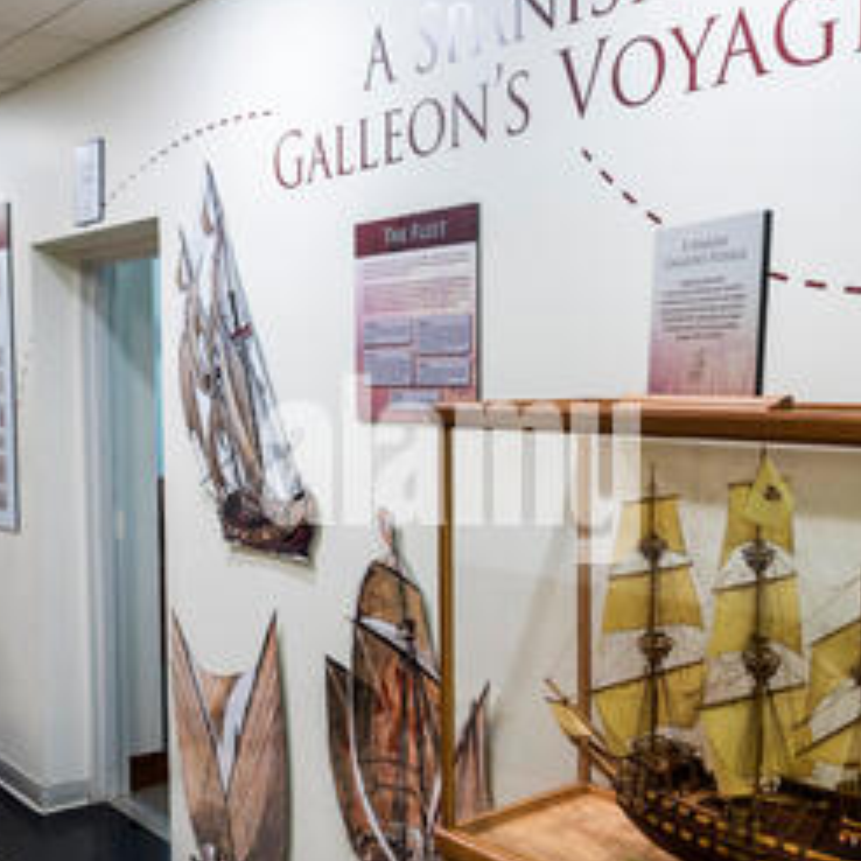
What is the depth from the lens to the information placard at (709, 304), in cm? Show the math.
Opposite edges: (712, 219), (705, 396)
Actual size across the view ≈ 28.0 cm
Size in the image = √((712 − 705)² + (396 − 219)²) = 177 px
Focal length ≈ 1200 px
Distance = focal length × actual size ÷ size in the image = 1200 × 28.0 ÷ 177 = 189.8 cm
